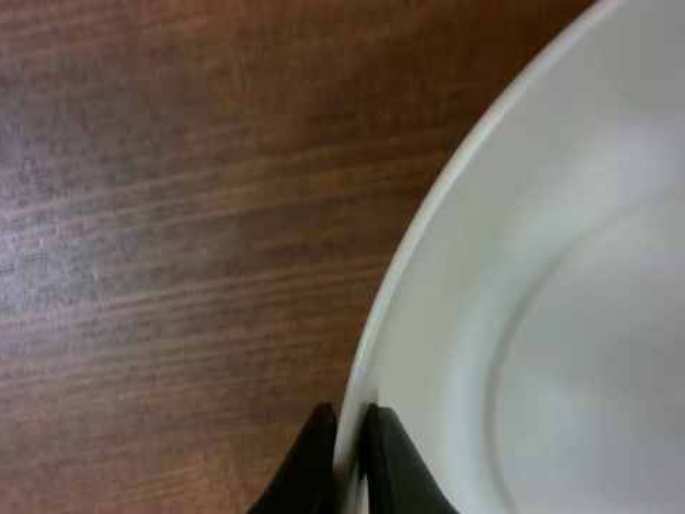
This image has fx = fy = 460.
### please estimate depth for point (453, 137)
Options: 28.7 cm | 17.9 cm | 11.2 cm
11.2 cm

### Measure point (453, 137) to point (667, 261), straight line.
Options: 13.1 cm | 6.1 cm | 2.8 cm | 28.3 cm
6.1 cm

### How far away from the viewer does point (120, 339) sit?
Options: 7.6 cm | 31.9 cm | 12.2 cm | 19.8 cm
12.2 cm

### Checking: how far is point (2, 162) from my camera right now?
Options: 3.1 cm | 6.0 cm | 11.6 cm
11.6 cm

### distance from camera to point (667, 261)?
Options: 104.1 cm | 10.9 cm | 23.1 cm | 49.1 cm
10.9 cm

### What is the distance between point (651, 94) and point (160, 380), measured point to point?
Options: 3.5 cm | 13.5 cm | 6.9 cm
13.5 cm

